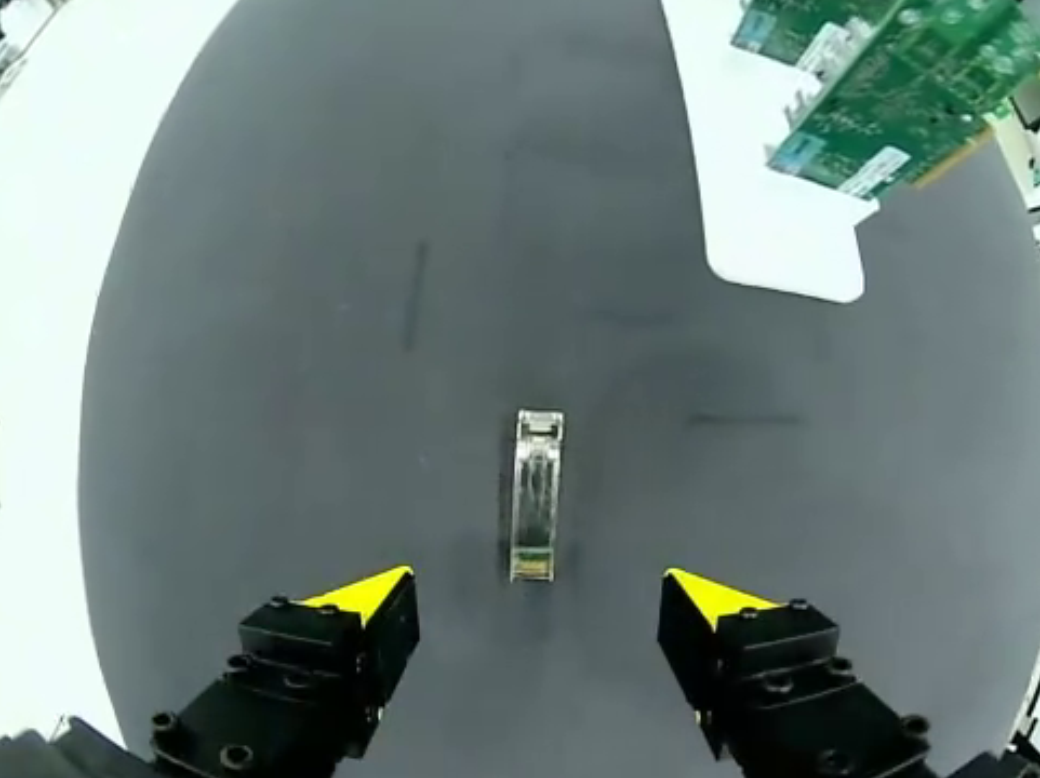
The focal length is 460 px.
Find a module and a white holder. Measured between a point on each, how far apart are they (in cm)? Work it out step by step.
Module: pixel (535, 493), depth ≈ 15.0 cm
White holder: pixel (788, 227), depth ≈ 16.7 cm
Offset in the image plane ≈ 15.2 cm
Depth offset = 16.7 - 15.0 = 1.7 cm
Straight-line distance = √(offset in the image plane² + depth offset²) = √(15.2² + 1.7²) = 15.3 cm
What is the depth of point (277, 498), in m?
0.144
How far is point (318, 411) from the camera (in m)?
0.149
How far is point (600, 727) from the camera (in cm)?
14.3
